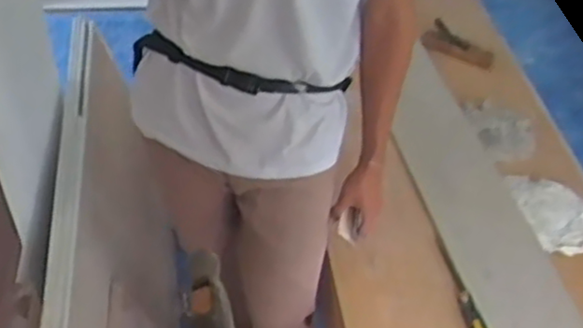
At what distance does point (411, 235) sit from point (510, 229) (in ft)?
0.69

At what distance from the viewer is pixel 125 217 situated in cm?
157.9

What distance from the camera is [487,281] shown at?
1266 mm

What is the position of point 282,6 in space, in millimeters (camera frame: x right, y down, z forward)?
(-13, -234, 1020)

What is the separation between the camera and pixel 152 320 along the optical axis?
1568 millimetres

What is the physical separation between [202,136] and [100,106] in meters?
0.81

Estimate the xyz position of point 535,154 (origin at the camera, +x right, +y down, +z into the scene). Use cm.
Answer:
(55.6, -2.1, 155.4)

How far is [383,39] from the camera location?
1.09 m

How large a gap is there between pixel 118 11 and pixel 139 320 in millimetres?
1604

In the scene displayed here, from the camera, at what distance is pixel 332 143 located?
1119 millimetres

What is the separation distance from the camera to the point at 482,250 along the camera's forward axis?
131.6 cm

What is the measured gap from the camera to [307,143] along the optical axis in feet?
3.59

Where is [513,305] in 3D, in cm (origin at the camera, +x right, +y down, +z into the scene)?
(40.1, 25.5, 123.5)

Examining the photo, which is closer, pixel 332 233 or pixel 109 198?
pixel 332 233

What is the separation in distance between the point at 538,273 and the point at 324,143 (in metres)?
0.52

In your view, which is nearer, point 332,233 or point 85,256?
point 332,233

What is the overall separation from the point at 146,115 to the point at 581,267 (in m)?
0.87

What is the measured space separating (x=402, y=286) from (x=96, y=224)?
68.4 cm

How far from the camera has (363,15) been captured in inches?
42.72

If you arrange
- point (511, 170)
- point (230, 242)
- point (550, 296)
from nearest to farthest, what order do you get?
point (550, 296)
point (230, 242)
point (511, 170)

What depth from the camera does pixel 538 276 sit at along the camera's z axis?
1291 millimetres

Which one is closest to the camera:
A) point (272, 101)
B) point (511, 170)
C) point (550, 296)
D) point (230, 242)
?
point (272, 101)

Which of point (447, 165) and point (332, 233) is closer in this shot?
point (332, 233)
